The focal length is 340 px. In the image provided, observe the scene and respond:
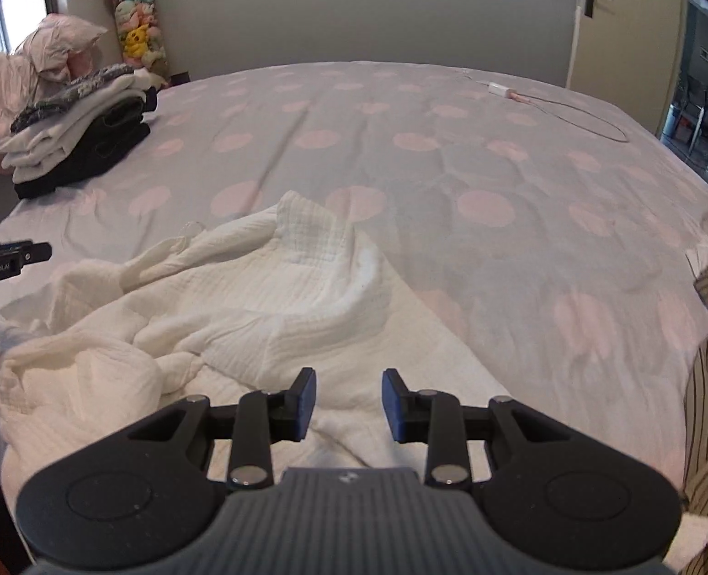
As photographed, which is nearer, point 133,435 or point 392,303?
point 133,435

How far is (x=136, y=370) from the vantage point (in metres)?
0.178

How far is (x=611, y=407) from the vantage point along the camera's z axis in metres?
0.210

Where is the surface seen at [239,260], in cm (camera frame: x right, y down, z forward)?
(-9.8, -2.4, 28.5)

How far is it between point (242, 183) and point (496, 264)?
0.332m

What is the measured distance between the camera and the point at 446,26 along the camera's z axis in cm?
139.3

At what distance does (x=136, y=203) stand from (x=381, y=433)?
0.464 metres

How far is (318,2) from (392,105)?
142.9cm

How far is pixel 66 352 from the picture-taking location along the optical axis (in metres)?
0.187

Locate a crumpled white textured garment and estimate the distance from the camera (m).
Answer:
(247,307), 0.251 m

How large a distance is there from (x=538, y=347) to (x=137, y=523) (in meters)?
0.286

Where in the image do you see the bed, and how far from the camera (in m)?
[447,170], 0.443 m

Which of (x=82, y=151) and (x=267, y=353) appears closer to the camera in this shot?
(x=267, y=353)

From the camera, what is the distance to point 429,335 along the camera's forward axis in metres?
0.254

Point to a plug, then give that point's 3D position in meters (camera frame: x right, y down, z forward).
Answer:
(499,90), at (0.368, -0.500, 0.709)

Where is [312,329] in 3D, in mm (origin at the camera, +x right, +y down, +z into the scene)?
(-26, 27, 216)

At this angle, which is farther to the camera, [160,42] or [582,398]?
[160,42]

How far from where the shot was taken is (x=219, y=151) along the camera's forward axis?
511 millimetres

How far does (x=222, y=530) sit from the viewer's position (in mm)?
40

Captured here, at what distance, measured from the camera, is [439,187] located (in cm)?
41.1
